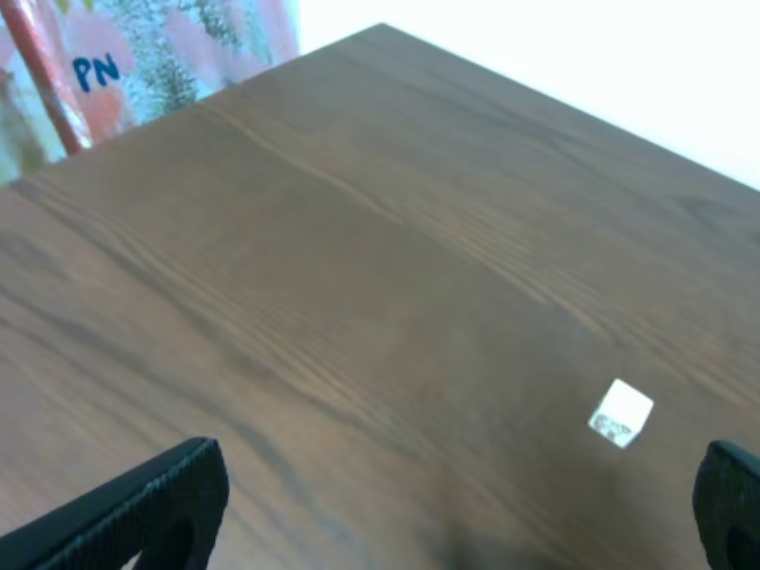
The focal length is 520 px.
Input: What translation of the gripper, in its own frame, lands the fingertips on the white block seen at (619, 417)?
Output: 11.4 cm right, then 16.7 cm down, then 21.0 cm forward
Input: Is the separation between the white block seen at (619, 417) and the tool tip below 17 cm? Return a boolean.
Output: false
